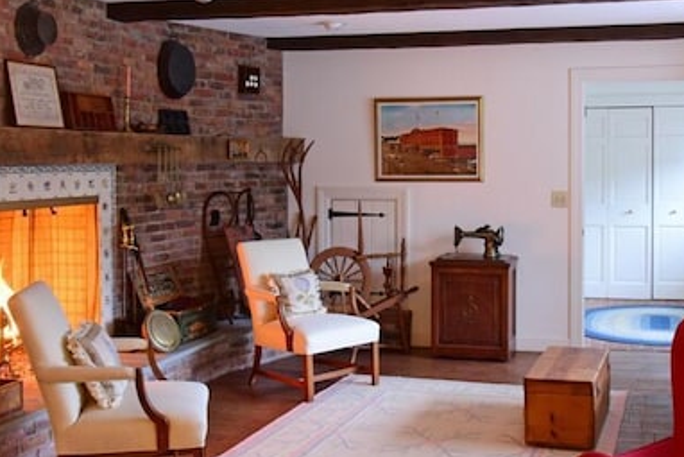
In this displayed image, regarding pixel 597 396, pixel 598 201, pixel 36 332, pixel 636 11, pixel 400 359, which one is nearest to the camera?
pixel 36 332

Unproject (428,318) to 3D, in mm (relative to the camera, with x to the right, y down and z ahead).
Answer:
(688, 706, 7174)

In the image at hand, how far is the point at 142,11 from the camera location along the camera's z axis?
5587 mm

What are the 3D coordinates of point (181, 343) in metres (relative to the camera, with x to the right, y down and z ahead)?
(-1.00, 0.72, 5.86)

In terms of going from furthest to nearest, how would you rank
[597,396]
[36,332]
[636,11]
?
[636,11] > [597,396] > [36,332]

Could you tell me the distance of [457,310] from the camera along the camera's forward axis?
6.64 metres

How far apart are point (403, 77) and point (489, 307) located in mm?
1946

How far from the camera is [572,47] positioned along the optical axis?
666 cm

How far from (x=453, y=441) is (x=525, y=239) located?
2593 millimetres

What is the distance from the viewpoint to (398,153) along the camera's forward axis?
7.21 meters

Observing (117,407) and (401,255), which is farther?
(401,255)

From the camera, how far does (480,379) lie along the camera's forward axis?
6050 mm

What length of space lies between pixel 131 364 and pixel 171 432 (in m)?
1.40

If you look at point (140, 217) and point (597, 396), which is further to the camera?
point (140, 217)

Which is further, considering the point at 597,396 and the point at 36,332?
the point at 597,396

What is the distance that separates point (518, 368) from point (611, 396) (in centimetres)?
97

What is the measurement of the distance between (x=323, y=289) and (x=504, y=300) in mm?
1317

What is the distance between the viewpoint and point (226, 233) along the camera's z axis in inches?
256

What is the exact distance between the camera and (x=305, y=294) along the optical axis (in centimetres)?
592

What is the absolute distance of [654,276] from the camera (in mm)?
8944

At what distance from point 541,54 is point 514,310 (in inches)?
77.5

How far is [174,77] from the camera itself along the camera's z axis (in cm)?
614

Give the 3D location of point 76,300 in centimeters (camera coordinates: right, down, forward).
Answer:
(-161, 43, 574)
